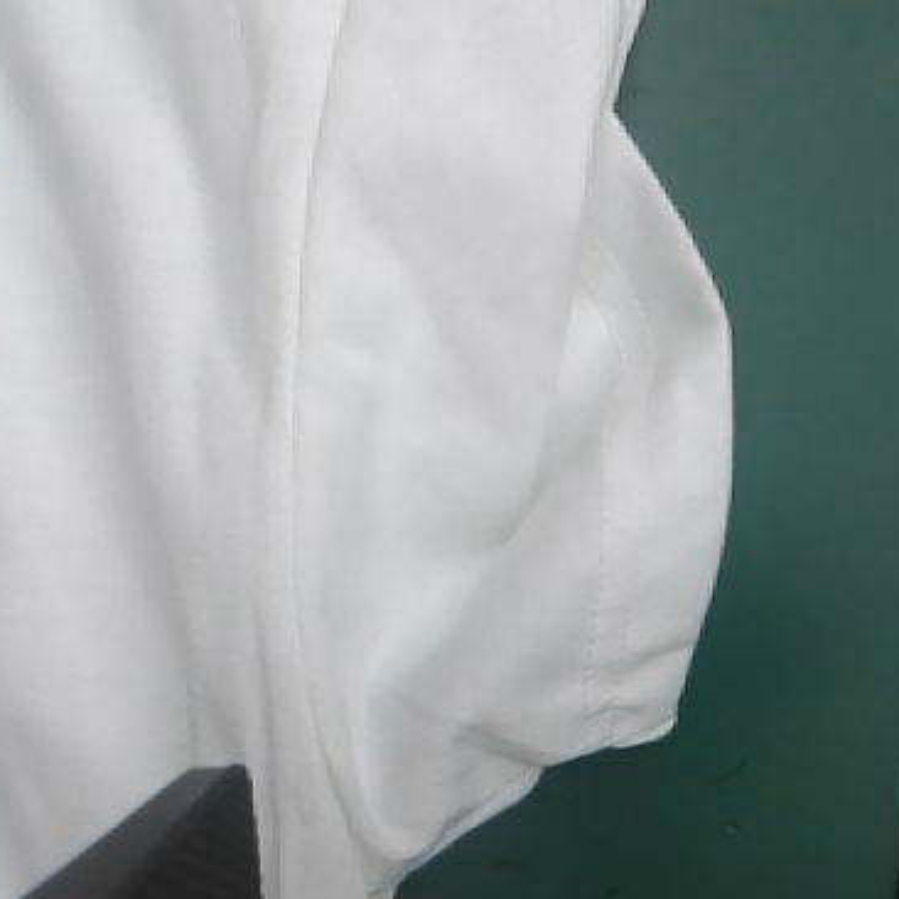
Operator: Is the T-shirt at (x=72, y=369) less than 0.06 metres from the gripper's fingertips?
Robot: No
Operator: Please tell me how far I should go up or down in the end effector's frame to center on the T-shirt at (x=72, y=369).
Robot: Up: 0.024 metres
